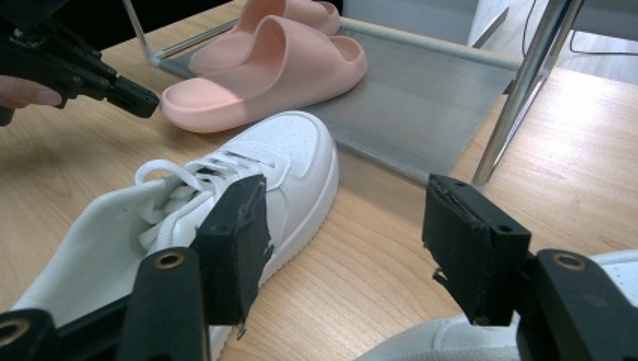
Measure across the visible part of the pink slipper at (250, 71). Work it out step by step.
Actual size ≈ 22.7 cm
Endpoints: (163, 98), (354, 41)
Size in pixels = sqrt((354 - 163)^2 + (98 - 41)^2) = 199 px
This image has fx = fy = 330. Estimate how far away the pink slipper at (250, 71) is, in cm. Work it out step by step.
Depth = focal length * actual size / size in pixels = 330 * 22.7 / 199 = 37.6 cm
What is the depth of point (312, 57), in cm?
35.6
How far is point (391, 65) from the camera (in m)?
0.442
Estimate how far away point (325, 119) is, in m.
0.364
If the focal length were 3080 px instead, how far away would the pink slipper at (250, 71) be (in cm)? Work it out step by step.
Depth = focal length * actual size / size in pixels = 3080 * 22.7 / 199 = 351.3 cm
